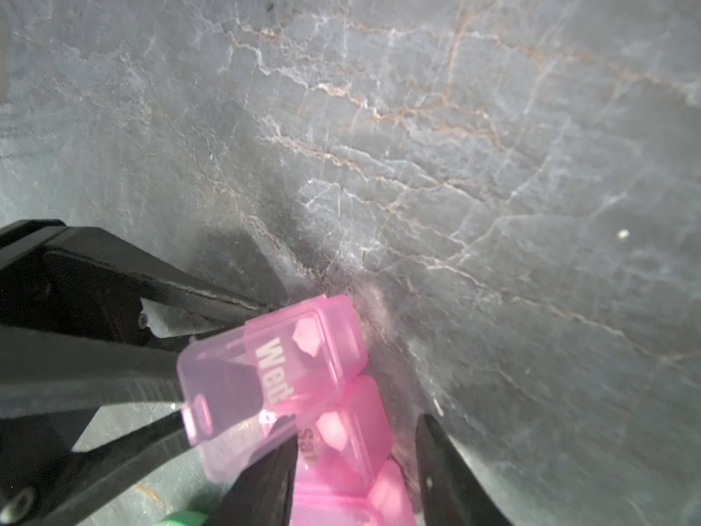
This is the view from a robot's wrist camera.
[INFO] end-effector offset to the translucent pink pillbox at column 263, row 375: 2.7 centimetres to the left, 2.4 centimetres up and 0.2 centimetres back.
